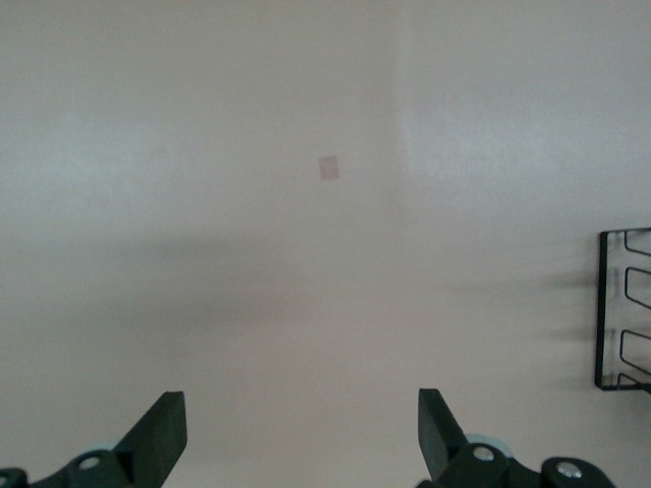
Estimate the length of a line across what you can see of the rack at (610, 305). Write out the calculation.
True span ~ 22.7 cm
Opposite edges: (622, 230), (622, 389)
Span in the image = 389 - 230 = 159 px
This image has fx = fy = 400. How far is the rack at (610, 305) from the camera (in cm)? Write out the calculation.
Distance from the camera = focal length * true span / span in the image = 400 * 22.7 / 159 = 57.1 cm
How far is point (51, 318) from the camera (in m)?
0.554
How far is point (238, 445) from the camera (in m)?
0.578
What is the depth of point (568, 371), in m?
0.554
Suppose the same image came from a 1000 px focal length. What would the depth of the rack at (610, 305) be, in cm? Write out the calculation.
Distance from the camera = focal length * true span / span in the image = 1000 * 22.7 / 159 = 142.8 cm
